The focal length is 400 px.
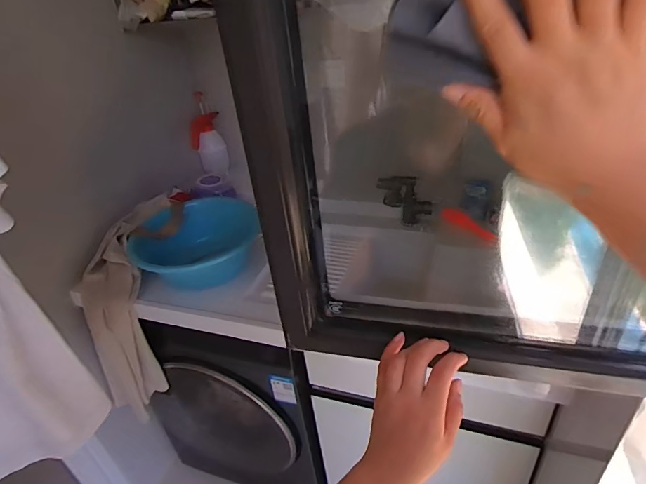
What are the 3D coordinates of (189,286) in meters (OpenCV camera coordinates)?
(-0.331, 0.110, 1.002)

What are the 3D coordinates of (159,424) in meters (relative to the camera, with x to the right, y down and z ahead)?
(-0.484, 0.542, 1.202)

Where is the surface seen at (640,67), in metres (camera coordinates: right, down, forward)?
(0.177, -0.097, 0.224)

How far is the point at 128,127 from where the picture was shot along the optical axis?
3.979 feet

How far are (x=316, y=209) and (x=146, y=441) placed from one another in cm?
112.8

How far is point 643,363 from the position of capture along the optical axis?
1.075ft

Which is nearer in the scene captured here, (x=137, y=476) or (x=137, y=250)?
(x=137, y=250)

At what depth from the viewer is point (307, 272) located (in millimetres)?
414

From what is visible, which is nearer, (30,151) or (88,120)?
(30,151)

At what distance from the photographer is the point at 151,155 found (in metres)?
1.298

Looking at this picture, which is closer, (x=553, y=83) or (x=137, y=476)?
(x=553, y=83)

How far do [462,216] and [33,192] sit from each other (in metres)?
1.097

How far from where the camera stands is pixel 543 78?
0.234m

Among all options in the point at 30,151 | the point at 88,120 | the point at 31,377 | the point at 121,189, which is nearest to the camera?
the point at 31,377

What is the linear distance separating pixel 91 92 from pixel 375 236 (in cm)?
87.3

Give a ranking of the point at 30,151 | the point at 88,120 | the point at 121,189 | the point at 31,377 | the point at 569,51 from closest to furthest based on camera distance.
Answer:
the point at 569,51, the point at 31,377, the point at 30,151, the point at 88,120, the point at 121,189

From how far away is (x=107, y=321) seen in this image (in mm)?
994

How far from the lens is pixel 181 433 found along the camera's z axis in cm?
124.7

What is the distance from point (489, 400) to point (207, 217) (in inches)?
33.42

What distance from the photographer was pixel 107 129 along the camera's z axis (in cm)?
119.3

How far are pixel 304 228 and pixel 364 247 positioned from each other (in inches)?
30.32

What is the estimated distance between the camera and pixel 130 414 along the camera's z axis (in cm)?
111.3

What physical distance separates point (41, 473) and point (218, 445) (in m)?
0.604
